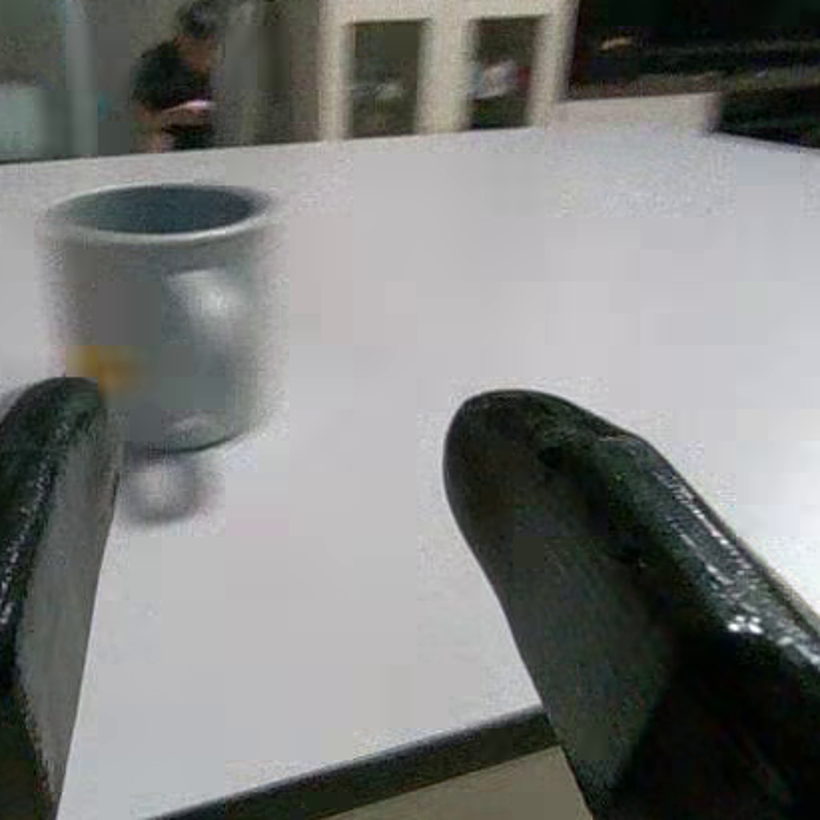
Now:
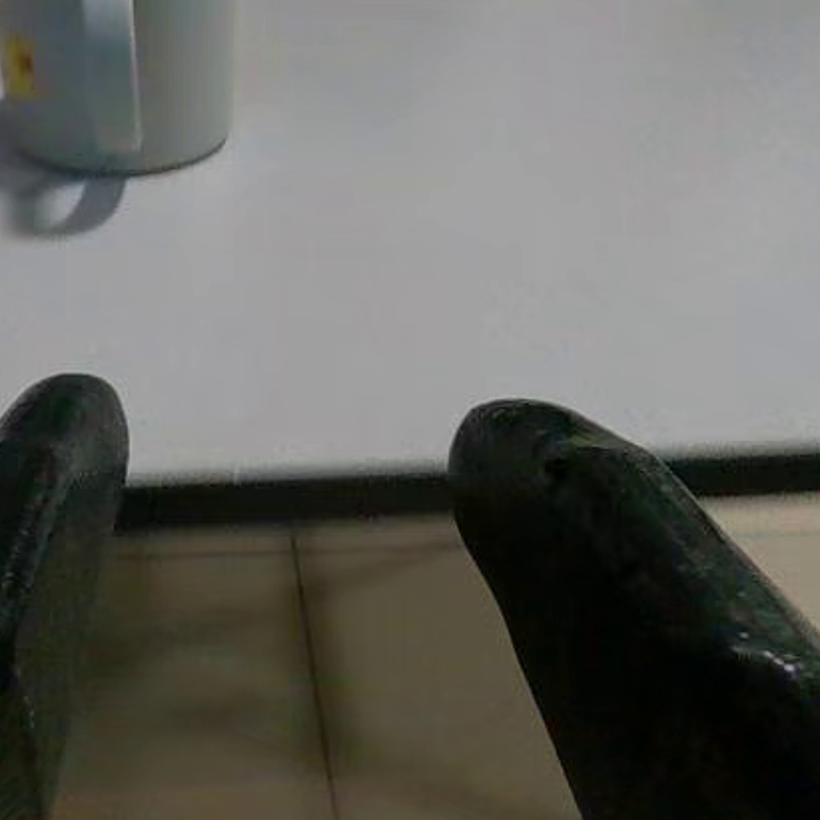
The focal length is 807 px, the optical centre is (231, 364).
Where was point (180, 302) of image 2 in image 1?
[300, 570]
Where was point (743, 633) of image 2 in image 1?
on the gripper
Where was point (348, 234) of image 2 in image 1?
[407, 487]
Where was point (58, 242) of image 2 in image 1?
[167, 523]
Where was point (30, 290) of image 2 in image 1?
[165, 575]
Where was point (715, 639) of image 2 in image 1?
on the gripper
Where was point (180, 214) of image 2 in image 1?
[259, 483]
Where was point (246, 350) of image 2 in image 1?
[377, 610]
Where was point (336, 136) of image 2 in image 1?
[351, 392]
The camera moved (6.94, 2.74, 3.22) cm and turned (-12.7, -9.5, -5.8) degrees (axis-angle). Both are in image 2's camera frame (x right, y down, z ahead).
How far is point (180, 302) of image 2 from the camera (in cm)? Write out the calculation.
Same point in image 1: (300, 570)
Lens distortion: small
With the camera's turn undone = (300, 570) rotated by (12.7, 9.5, 5.8) degrees = (421, 402)
Shift in x = 421 - 180 = 241 px
Pixels from centre = 421 - 231 = 190 px
Depth = (focal length * move right - pixels from centre * move ahead) / shift = (807 * 6.94 - 190 * 3.22) / 241 = (5600.58 - 611.8) / 241 = 4988.78 / 241 = 20.7 cm
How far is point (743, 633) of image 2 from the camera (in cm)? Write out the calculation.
Same point in image 1: it moves with the camera, so can't triangulate
Depth by eye ≈ 5.7 cm
